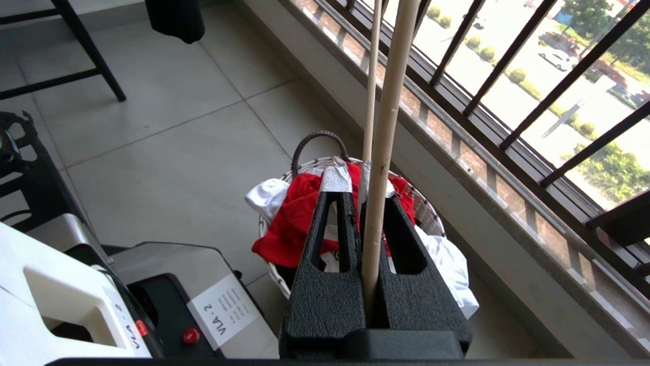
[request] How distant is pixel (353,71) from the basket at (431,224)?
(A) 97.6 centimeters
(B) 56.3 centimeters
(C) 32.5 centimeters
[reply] B
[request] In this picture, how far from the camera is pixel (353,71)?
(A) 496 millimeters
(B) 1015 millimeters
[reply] B
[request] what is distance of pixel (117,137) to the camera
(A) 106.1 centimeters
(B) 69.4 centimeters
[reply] A
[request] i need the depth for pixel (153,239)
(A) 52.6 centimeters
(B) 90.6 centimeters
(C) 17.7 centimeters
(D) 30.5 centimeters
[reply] B
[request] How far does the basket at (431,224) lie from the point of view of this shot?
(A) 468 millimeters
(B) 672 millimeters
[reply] B
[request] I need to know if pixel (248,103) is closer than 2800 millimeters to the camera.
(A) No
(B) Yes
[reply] B
